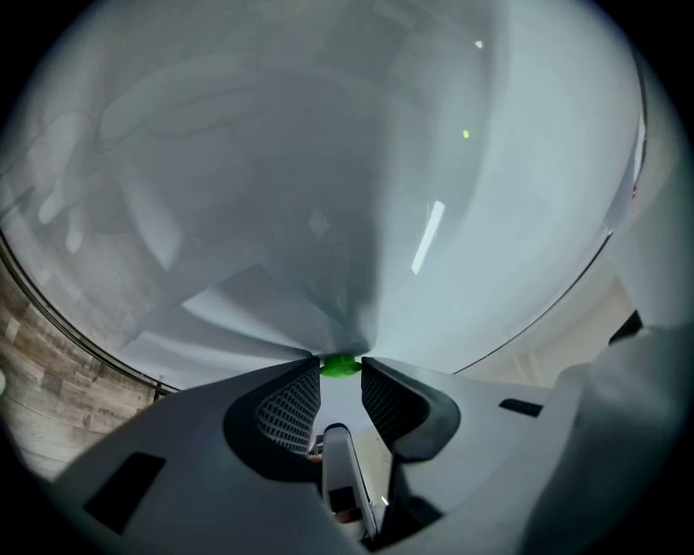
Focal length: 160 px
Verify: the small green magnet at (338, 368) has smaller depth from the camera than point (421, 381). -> Nope
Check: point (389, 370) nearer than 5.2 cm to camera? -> Nope
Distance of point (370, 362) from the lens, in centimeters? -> Roughly 9.7 cm
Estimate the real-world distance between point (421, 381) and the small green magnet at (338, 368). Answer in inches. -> Roughly 2.3 in
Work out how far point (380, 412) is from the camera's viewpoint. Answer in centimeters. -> Roughly 8.5 cm
